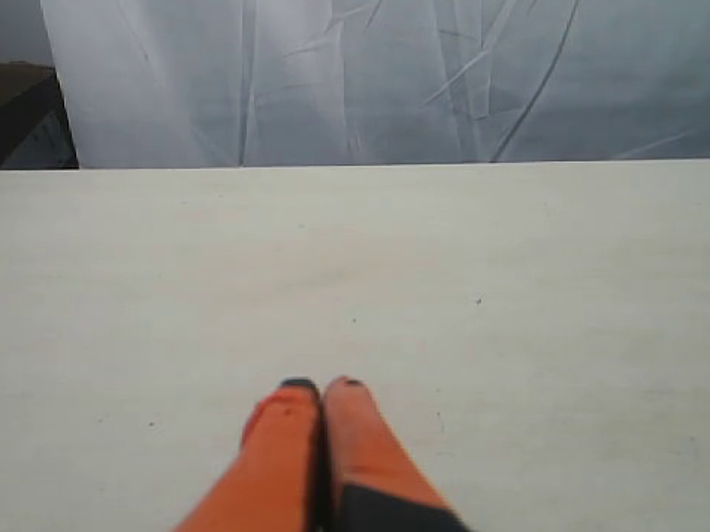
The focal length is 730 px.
The image puts pixel [171, 39] at a depth of 75.5 cm.
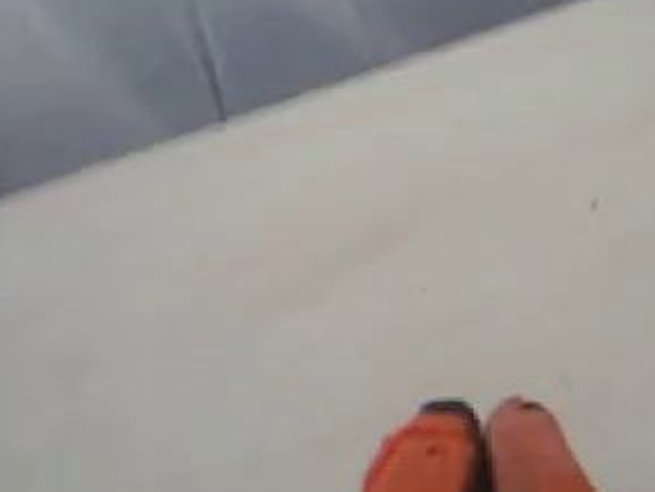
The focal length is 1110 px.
The image puts pixel [490, 223] at a depth of 49.7 cm.
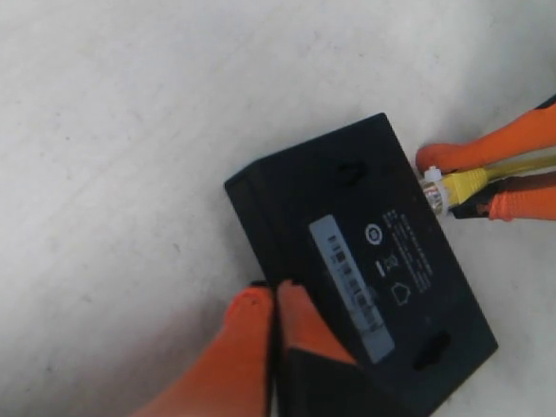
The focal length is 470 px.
The image puts pixel [471, 112] at a depth of 19.3 cm.
